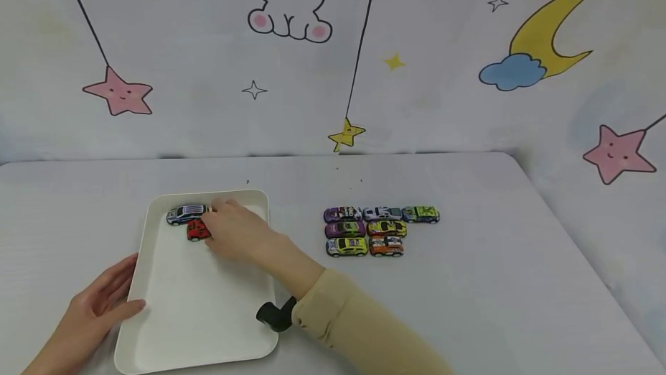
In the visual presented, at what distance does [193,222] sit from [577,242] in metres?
0.633

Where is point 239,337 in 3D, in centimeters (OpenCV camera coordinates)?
(-12.1, 21.2, 44.1)

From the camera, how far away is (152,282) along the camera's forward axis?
470mm

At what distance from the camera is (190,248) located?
20.21 inches

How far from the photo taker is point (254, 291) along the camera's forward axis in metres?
0.487

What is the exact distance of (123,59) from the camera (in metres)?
0.452

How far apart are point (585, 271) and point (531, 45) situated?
406mm

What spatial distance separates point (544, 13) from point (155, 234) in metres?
0.673

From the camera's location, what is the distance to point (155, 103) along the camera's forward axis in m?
0.523

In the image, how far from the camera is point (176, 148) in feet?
2.008

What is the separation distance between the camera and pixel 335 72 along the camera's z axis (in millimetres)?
526

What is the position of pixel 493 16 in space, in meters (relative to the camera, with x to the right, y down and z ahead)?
(0.227, -0.270, 0.476)

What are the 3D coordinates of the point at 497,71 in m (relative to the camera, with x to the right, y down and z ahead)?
(0.269, -0.213, 0.559)

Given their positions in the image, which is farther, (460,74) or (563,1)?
(460,74)

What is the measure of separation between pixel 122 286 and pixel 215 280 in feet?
0.398

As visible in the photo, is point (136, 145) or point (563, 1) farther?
point (136, 145)

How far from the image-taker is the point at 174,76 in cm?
48.8

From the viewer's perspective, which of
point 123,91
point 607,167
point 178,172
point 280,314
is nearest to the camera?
point 280,314

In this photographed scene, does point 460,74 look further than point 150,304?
Yes

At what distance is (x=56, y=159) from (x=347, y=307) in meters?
0.608

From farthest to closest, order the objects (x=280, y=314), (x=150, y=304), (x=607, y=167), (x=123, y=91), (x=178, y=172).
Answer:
1. (x=178, y=172)
2. (x=607, y=167)
3. (x=123, y=91)
4. (x=150, y=304)
5. (x=280, y=314)

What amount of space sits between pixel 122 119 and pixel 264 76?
0.259m

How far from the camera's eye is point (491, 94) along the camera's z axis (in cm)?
61.0
